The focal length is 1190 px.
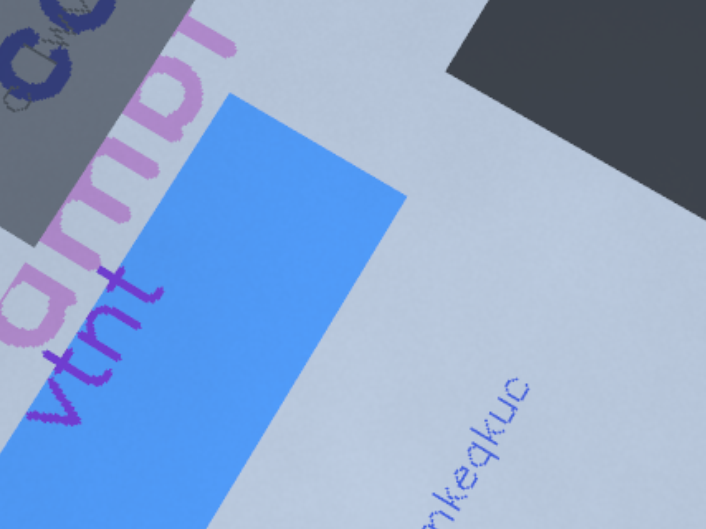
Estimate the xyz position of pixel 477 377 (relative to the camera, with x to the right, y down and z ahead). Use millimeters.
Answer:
(17, 15, 160)

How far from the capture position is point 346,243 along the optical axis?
163 mm

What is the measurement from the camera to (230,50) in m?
0.167

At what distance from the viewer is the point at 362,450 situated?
160 mm

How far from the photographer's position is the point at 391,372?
0.161 m

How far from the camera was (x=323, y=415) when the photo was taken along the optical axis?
161 mm

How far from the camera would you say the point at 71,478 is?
6.34 inches

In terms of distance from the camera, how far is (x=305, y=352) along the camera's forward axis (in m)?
0.162

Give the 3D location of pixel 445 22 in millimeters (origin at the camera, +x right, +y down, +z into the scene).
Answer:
(13, -34, 166)

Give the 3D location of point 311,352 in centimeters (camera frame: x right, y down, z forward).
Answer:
(-0.6, 1.2, 16.2)

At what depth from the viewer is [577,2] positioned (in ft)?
0.544

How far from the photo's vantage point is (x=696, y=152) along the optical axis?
16.2cm
